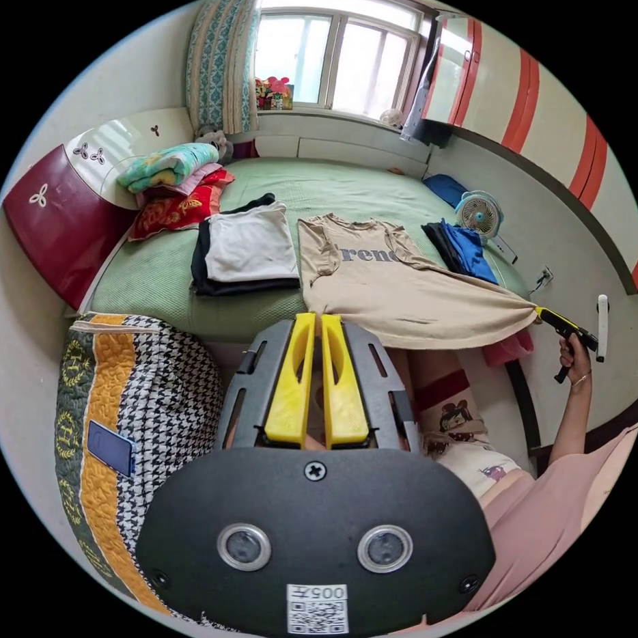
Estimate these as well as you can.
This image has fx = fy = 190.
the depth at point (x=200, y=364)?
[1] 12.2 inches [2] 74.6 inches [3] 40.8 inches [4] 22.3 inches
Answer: [4]
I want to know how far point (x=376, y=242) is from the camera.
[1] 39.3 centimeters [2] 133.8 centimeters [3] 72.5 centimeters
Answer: [3]
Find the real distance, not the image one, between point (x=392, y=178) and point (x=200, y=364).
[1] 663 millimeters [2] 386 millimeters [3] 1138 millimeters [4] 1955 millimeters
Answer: [4]
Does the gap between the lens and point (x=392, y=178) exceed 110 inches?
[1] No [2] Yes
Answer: [1]
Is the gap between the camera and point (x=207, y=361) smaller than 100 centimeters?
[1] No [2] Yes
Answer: [2]
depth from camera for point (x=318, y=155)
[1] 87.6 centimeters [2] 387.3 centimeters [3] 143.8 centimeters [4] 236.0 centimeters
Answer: [3]
